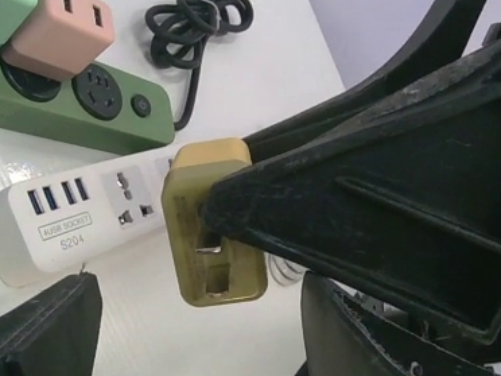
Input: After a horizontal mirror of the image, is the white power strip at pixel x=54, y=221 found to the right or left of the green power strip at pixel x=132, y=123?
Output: Right
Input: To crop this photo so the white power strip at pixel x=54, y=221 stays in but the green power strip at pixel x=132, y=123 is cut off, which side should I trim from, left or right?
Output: Right
